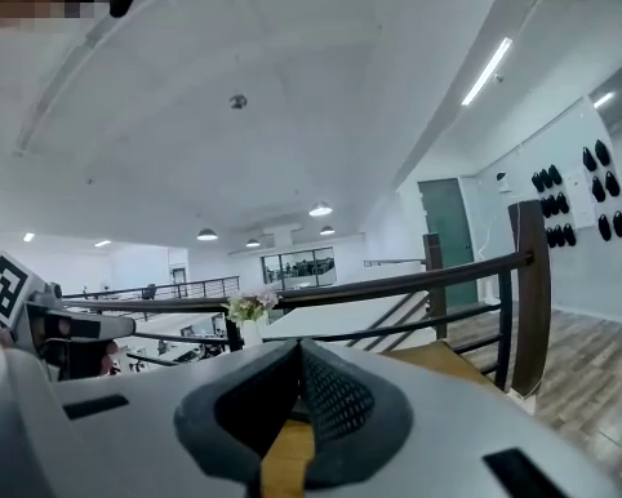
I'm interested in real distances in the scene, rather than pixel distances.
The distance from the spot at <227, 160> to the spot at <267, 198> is 1.83m.
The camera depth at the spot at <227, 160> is 3.49m.
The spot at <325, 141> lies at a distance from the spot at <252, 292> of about 3.56m.
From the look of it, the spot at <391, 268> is 2.26m from the camera.
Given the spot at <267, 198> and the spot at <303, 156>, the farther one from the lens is the spot at <267, 198>.
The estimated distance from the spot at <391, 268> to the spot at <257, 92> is 2.92m.
